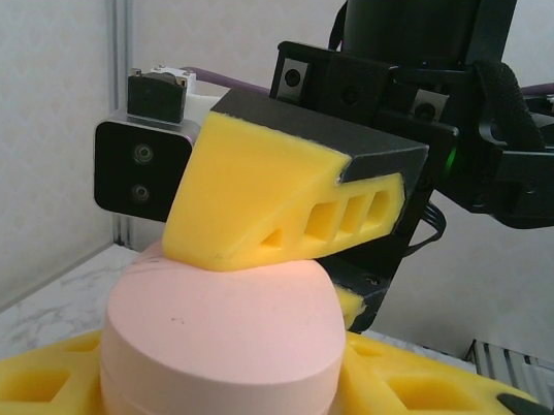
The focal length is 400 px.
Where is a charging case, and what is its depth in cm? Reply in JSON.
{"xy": [223, 339], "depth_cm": 6.3}
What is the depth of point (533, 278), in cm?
61.5
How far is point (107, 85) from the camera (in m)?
0.77
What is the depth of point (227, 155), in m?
0.08
